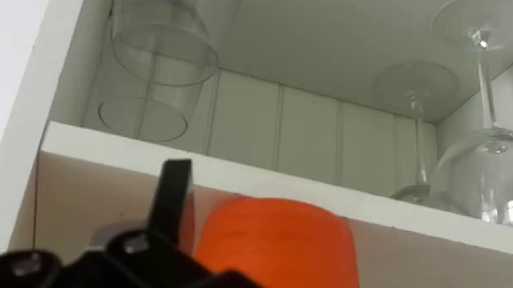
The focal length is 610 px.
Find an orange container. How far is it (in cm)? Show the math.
Pixel: (276, 240)
Edge pixels: (211, 212), (358, 285)
Apparent size = sqrt((358 - 211)^2 + (285 - 212)^2) = 164 px
True size ≈ 5.8 cm
Distance = focal length * true size / apparent size = 610 * 5.8 / 164 = 21.6 cm
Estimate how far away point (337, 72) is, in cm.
57.8
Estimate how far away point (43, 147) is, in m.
0.21
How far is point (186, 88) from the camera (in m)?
0.45
